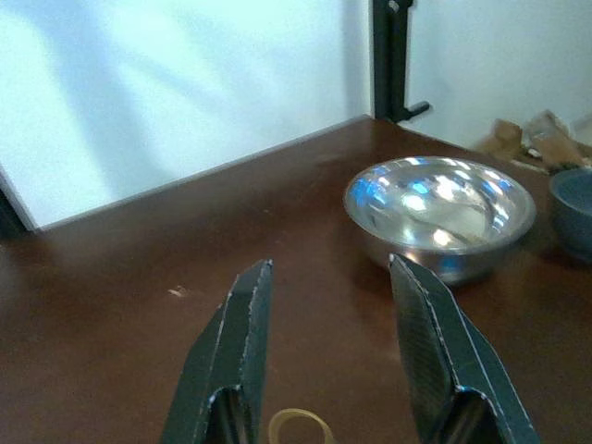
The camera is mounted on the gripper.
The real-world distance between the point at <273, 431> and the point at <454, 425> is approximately 21.6 centimeters.
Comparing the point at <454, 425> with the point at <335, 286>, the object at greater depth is the point at <335, 286>.
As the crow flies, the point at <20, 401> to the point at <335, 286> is 27.8 centimeters.
